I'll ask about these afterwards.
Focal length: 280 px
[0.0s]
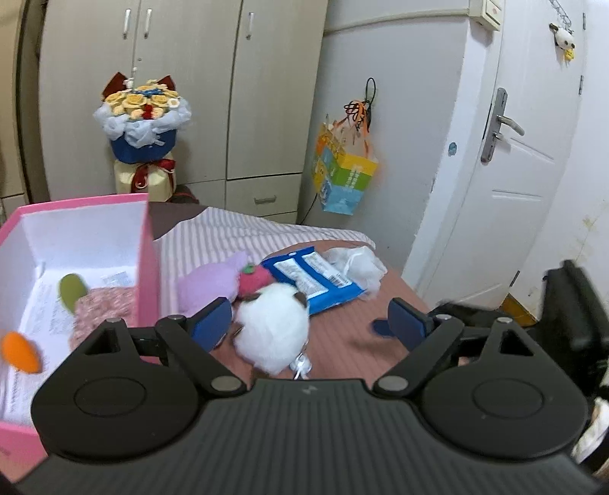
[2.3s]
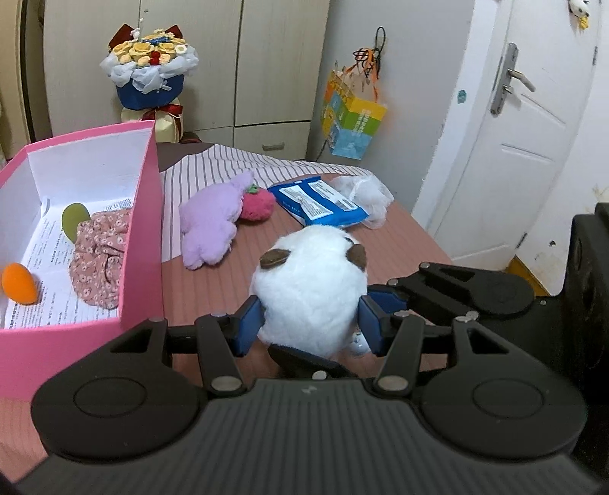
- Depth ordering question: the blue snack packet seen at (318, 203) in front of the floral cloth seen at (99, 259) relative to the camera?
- no
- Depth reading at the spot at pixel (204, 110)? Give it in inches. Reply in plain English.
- In this image, the depth of the spot at pixel (204, 110) is roughly 36.4 inches.
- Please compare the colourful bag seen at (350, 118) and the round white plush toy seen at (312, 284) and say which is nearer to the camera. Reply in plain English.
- Of the colourful bag seen at (350, 118) and the round white plush toy seen at (312, 284), the one in front from the camera's view is the round white plush toy.
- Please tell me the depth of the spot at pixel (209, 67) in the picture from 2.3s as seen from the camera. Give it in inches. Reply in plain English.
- The spot at pixel (209, 67) in the picture from 2.3s lies at roughly 32.6 inches from the camera.
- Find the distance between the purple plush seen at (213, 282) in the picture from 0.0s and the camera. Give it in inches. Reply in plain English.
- The depth of the purple plush seen at (213, 282) in the picture from 0.0s is 11.5 inches.
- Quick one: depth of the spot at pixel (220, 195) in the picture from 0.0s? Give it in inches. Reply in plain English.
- The estimated depth of the spot at pixel (220, 195) in the picture from 0.0s from the camera is 43.1 inches.
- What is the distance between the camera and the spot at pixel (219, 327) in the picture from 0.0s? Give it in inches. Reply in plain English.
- The picture puts the spot at pixel (219, 327) in the picture from 0.0s at a depth of 4.6 inches.
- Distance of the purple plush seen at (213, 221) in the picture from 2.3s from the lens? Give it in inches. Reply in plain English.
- The camera is separated from the purple plush seen at (213, 221) in the picture from 2.3s by 11.0 inches.
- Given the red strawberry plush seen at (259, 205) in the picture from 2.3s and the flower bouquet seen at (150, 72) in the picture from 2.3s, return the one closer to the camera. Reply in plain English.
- Checking the red strawberry plush seen at (259, 205) in the picture from 2.3s against the flower bouquet seen at (150, 72) in the picture from 2.3s, the one with less depth is the red strawberry plush.
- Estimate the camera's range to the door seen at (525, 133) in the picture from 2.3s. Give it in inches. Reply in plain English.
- The z-distance from the camera to the door seen at (525, 133) in the picture from 2.3s is 28.0 inches.
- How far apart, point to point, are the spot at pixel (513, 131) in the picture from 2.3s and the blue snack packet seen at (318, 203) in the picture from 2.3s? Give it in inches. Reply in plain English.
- The blue snack packet seen at (318, 203) in the picture from 2.3s lies at a distance from the spot at pixel (513, 131) in the picture from 2.3s of about 30.8 inches.
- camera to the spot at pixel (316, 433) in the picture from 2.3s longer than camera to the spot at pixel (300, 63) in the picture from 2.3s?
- no
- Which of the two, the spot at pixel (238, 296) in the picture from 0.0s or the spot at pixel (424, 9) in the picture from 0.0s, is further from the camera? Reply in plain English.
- Checking the spot at pixel (238, 296) in the picture from 0.0s against the spot at pixel (424, 9) in the picture from 0.0s, the farther from the camera turns out to be the spot at pixel (424, 9) in the picture from 0.0s.
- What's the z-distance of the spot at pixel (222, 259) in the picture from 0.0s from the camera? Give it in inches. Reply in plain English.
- The camera depth at the spot at pixel (222, 259) in the picture from 0.0s is 15.5 inches.
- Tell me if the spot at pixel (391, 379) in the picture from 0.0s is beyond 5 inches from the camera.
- no
